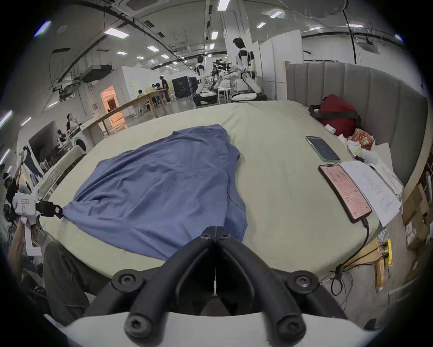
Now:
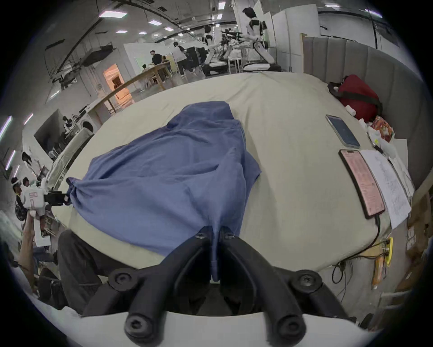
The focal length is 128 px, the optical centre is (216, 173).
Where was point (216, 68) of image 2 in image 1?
[207, 98]
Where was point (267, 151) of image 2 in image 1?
[251, 173]
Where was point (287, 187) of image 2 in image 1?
[270, 203]
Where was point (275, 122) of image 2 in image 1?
[258, 147]
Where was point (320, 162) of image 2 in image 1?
[301, 178]
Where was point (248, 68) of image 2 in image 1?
[236, 98]
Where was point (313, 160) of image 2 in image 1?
[294, 178]
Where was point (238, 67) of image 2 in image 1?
[227, 97]
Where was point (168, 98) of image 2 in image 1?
[160, 125]
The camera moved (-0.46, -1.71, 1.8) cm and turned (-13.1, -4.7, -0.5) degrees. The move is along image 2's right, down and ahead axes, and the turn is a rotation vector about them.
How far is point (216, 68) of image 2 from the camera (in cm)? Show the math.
Same point in image 1: (207, 98)
Lens distortion: too large to triangulate
Estimated depth ≈ 269.4 cm
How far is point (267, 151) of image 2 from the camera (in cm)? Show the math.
Same point in image 1: (251, 173)
Lens distortion: small
Without the rotation = (251, 173) rotated by (13.1, 4.7, 0.5) degrees = (264, 143)
Parallax in y = 143 − 151 = -8 px, too small to triangulate
Estimated depth ≈ 24.6 cm
